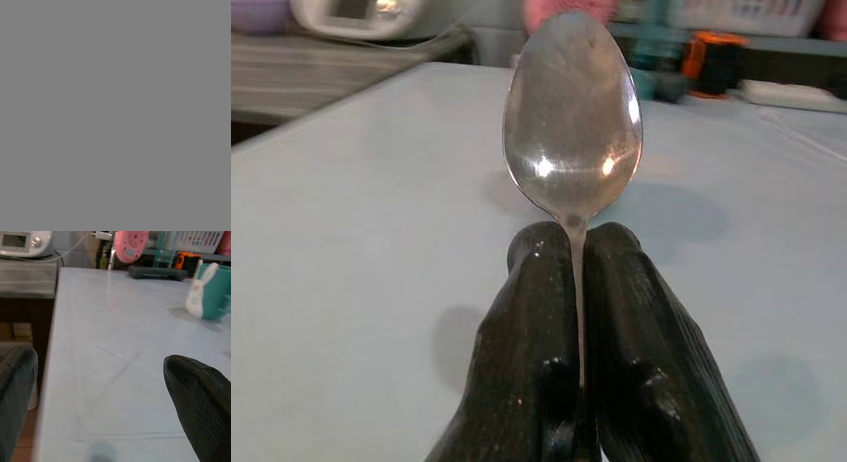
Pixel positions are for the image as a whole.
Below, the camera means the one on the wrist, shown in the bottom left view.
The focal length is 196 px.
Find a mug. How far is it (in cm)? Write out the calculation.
Position in the image: (218, 298)
Opposite edges: (210, 320), (220, 265)
Size in pixels = sqrt((220 - 210)**2 + (320 - 265)**2) = 56 px
Real size ~ 9.6 cm
Depth = focal length * real size / size in pixels = 196 * 9.6 / 56 = 33.6 cm
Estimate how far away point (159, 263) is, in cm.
74.1
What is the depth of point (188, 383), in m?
0.078
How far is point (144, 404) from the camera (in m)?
0.174
